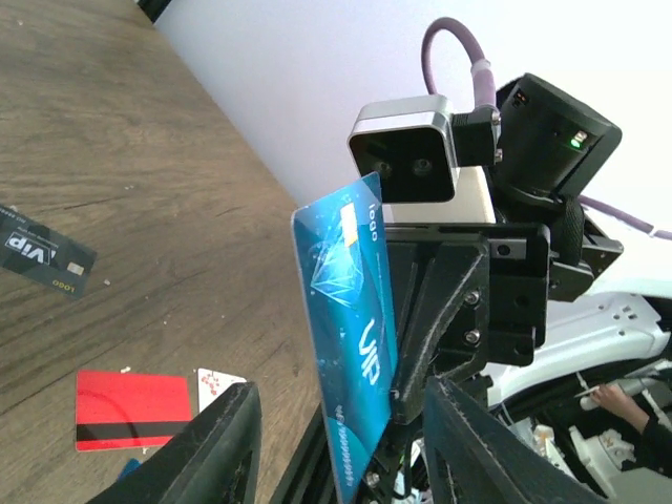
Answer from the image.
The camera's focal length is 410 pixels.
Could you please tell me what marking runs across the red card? A black stripe runs along the red card.
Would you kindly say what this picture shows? It shows a blue VIP card held upright by a black robotic gripper, with other cards lying on a wood-grain surface.
What distance separates the black VIP card at (x=42, y=257) from the blue card at (x=352, y=347), in metres? Number only. 0.299
Tell me the distance from the camera to the red black-striped card at (x=131, y=407). Use metres. Number only. 0.293
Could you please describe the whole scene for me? Several cards, including a dark one, a red one and a white one, lie on a brown wood-grain surface, while a blue card is held up by a black gripper on another robot arm. That arm carries a small silver and black camera, with a purple-grey cable above it. Behind it are a pale wall and some clutter, and part of a person's arm shows at the right edge.
what is distance between the spot at (x=200, y=438) and the red black-striped card at (x=131, y=407)
Use metres. Number only. 0.272
What's nearer the camera in this picture, the blue card at (x=352, y=347) or the black VIP card at (x=42, y=257)? blue card
